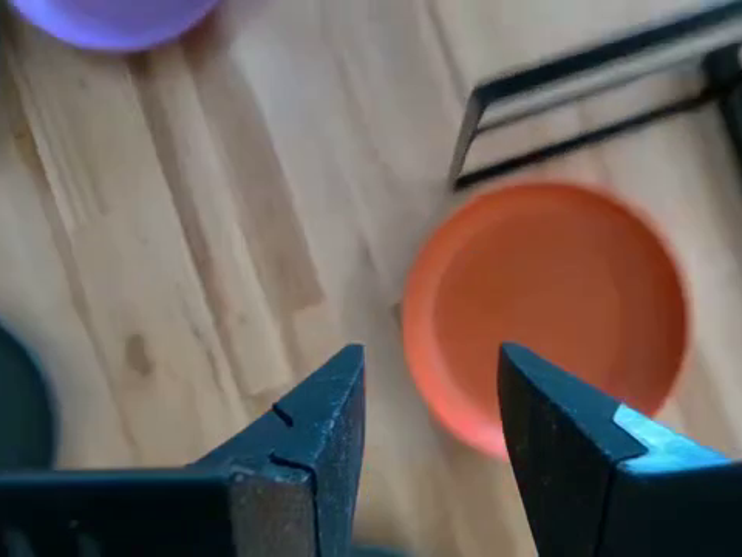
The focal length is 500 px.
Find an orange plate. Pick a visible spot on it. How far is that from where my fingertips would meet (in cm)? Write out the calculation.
Where the fingertips would meet: at (436, 364), depth ~ 10.9 cm
Orange plate: at (549, 310), depth ~ 36.9 cm
Ahead = object depth - fingertip depth = 36.9 - 10.9 = 26.0 cm
Right of the fingertips ~ 10.8 cm
Down from the fingertips ~ 0.4 cm
Distance = sqrt(ahead**2 + right**2 + down**2) = sqrt(26.0**2 + 10.8**2 + 0.4**2) = 28.2 cm
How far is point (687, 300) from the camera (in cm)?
34.0
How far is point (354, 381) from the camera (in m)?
0.085
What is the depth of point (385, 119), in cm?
37.8
